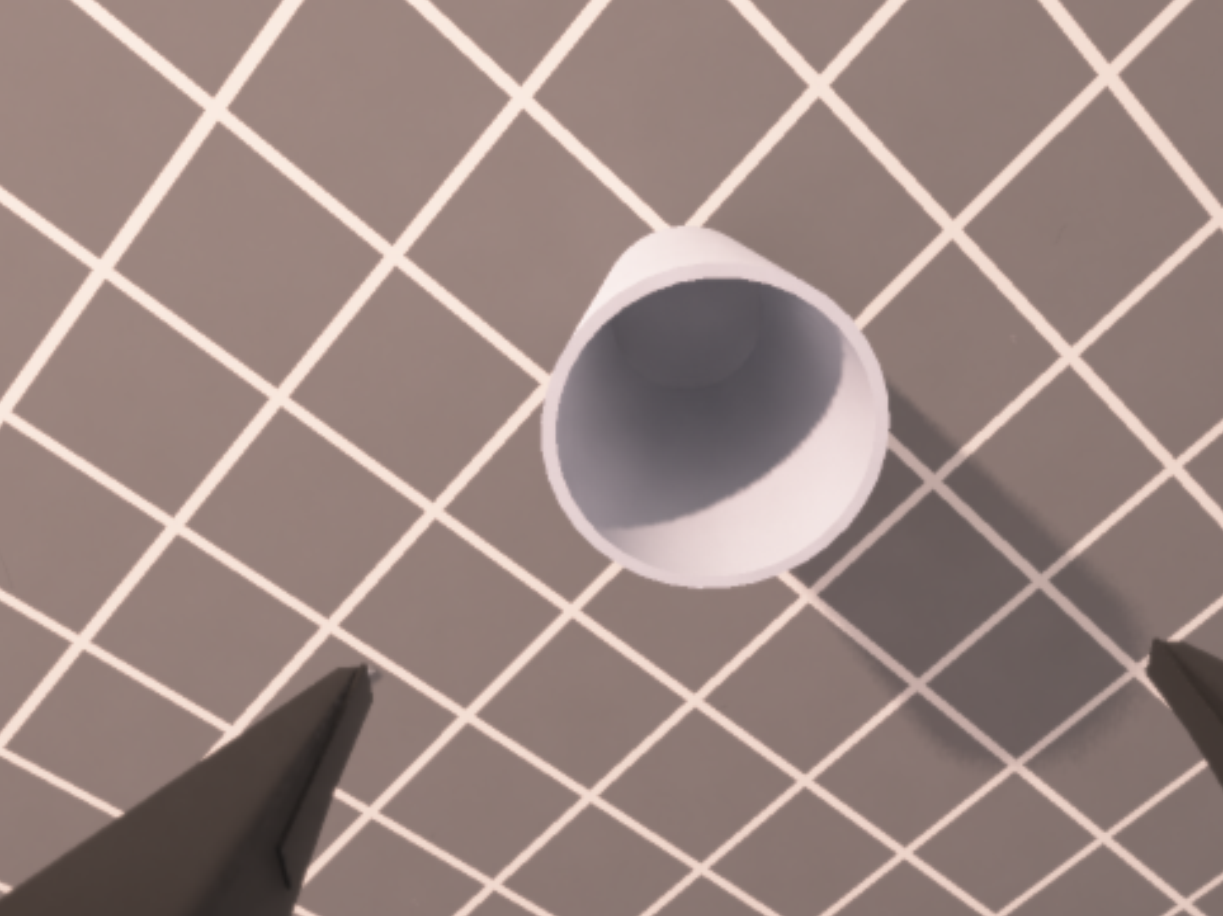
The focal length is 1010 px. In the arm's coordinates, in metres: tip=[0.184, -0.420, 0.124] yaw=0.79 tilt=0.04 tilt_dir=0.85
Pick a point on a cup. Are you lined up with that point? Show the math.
Cup: at (711, 414)
Where the gripper would land: (674, 282)
Gap right in the picture ≈ 0.008 m
Gap up in the picture ≈ -0.034 m
Picture right, in the arm's axes = (cos(yaw), sin(yaw)) = (cos(0.79), sin(0.79)) = (0.704, 0.710)
Picture up, in the arm's axes = (-sin(yaw), cos(yaw)) = (-0.710, 0.704)
Move = gap right × picture right + gap up × picture up = 0.008 × (0.704, 0.710) + (-0.034) × (-0.710, 0.704) = (0.030, -0.018) m
Target = tip + move = (0.184, -0.420) + (0.030, -0.018) = (0.214, -0.438) m
Distance to move = √(0.030² + (-0.018)²) = 0.035 m
Lined up (within 0.02 m)? 0.035 ≥ 0.02, so no
